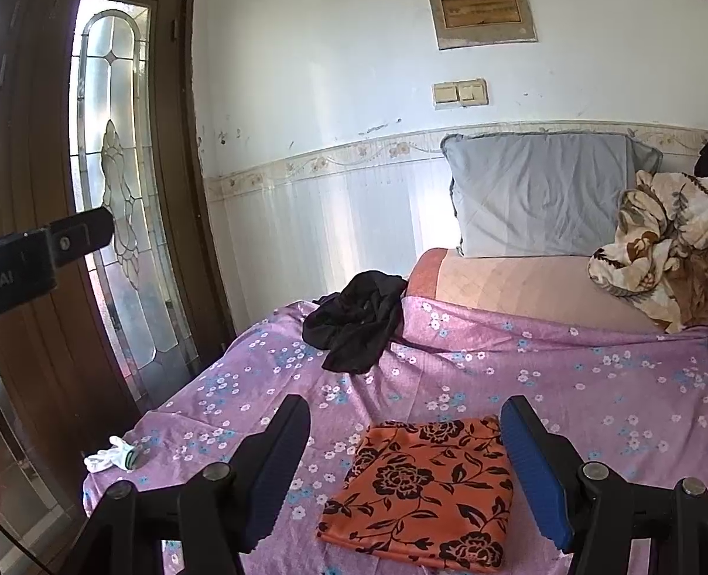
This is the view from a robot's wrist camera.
Relative to the camera, the spot at pixel (387, 176) sits at a depth of 1.13 metres.
Of the pair the spot at pixel (436, 345) and the spot at pixel (253, 321), the one farther out is the spot at pixel (253, 321).
Between the spot at pixel (91, 336) and the spot at pixel (324, 134), the object deeper in the scene is the spot at pixel (324, 134).
